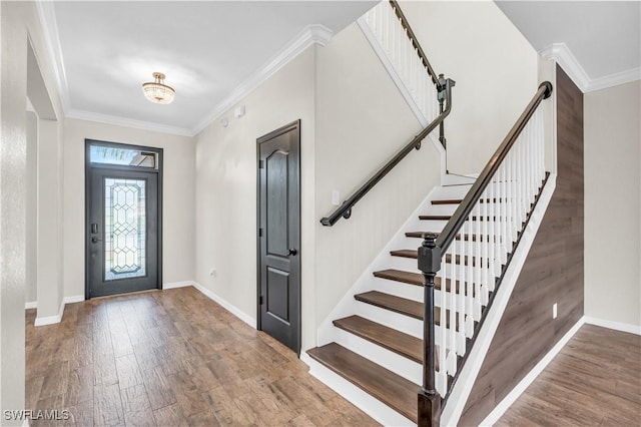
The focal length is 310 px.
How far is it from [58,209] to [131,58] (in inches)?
81.6

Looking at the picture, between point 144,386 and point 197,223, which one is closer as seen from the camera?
point 144,386

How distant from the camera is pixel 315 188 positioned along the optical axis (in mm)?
2549

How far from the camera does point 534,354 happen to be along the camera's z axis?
7.83 feet

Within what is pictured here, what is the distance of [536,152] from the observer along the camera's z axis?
263cm

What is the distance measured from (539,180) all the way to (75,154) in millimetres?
5685

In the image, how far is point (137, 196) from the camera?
4.94 metres

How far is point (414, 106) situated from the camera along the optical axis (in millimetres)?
3398

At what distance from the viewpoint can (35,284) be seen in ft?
13.9

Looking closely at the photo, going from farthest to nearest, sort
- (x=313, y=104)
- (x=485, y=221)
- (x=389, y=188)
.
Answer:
1. (x=389, y=188)
2. (x=313, y=104)
3. (x=485, y=221)

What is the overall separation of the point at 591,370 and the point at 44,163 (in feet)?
18.5

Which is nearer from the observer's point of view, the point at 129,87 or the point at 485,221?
the point at 485,221

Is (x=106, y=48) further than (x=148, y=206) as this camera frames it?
No

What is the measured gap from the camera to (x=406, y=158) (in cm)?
330

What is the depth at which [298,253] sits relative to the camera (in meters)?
2.71

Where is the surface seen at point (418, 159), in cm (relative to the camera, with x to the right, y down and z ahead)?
(109, -60, 346)

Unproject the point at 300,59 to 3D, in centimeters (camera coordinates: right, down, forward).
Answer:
(-17, -135, 271)

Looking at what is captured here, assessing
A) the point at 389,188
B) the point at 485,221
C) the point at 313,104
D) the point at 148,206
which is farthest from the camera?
the point at 148,206

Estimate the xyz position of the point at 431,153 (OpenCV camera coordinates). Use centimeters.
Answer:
(131, -70, 365)

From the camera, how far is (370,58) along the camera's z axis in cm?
296

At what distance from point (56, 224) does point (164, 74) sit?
2143 mm

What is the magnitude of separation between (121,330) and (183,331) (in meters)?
0.70

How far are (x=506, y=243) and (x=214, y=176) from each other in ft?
12.3
